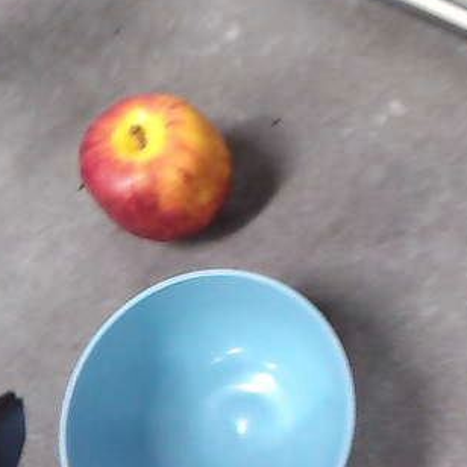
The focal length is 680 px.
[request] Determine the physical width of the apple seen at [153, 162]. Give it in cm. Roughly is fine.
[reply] Somewhere near 8 centimeters.
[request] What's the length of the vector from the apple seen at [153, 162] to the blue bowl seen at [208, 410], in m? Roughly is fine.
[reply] I get 0.12 meters.
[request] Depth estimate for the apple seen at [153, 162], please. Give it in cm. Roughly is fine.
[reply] The camera is 33 centimeters from the apple seen at [153, 162].
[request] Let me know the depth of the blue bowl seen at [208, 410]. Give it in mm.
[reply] 320 millimeters from the camera.
